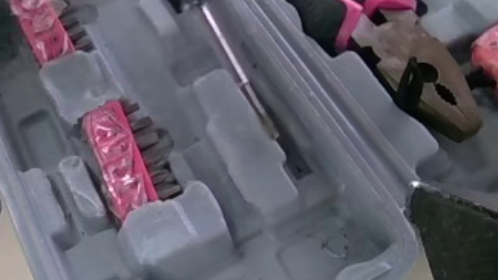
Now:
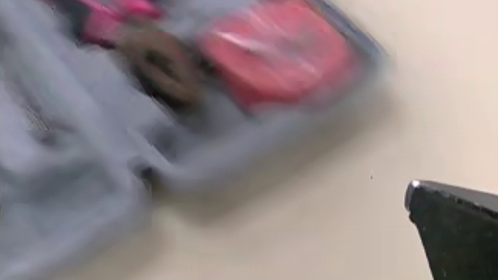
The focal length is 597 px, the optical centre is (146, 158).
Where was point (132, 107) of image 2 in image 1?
[398, 132]
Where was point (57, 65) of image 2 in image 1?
[304, 76]
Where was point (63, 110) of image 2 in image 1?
[316, 135]
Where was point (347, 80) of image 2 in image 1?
out of view
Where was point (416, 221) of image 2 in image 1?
on the gripper
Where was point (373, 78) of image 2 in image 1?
out of view
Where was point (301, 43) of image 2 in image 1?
out of view
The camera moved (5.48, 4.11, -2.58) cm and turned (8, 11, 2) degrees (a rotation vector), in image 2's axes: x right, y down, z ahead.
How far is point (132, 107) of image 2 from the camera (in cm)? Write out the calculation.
Match in image 1: (398, 132)
Lens distortion: small
Without the rotation = (398, 132) rotated by (-8, -11, -2) degrees = (272, 208)
Disparity in x = 272 - 132 = 140 px
Pixels from centre = 272 - 146 = 126 px
Depth = (focal length * move right - pixels from centre * move ahead) / disparity = (597 * 5.48 - 126 * (-2.58)) / 140 = (3271.56 - (-325.08)) / 140 = 3596.64 / 140 = 25.7 cm
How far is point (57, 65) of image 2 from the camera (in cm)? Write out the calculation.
Match in image 1: (304, 76)
Lens distortion: small
Without the rotation = (304, 76) rotated by (-8, -11, -2) degrees = (183, 158)
Disparity in x = 183 - 57 = 126 px
Pixels from centre = 183 - 146 = 37 px
Depth = (focal length * move right - pixels from centre * move ahead) / disparity = (597 * 5.48 - 37 * (-2.58)) / 126 = (3271.56 - (-95.46)) / 126 = 3367.02 / 126 = 26.7 cm
